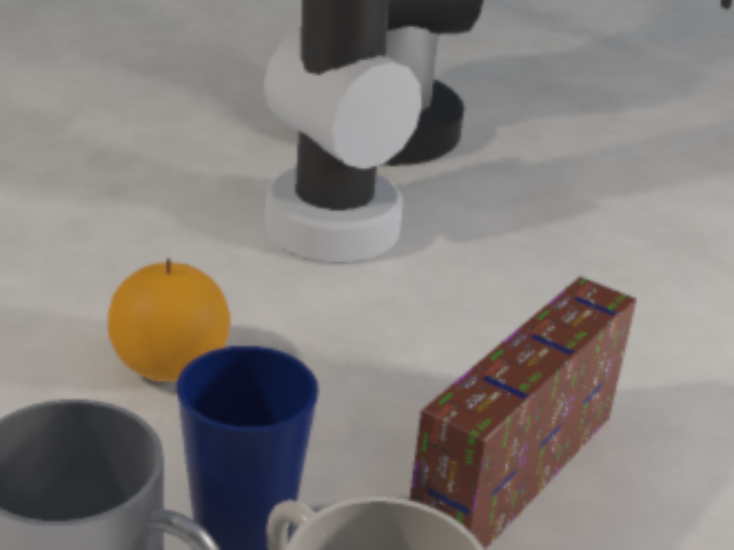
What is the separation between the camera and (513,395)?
63.3cm

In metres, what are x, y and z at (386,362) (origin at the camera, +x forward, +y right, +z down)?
(0.804, 0.013, 0.057)

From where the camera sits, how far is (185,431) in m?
0.589

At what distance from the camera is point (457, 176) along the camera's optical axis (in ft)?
3.429

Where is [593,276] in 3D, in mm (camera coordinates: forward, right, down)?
(920, 167, 1)

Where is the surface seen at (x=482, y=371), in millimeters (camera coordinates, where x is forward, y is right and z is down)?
(649, 60, 51)

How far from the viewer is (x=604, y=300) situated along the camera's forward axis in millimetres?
720

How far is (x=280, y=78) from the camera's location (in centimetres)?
87.8

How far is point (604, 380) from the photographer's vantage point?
2.398ft

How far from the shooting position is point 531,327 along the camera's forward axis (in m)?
0.689

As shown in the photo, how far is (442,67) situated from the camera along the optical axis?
1254 millimetres

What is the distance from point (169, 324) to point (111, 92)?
48.1cm

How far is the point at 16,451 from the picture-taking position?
1.893 ft
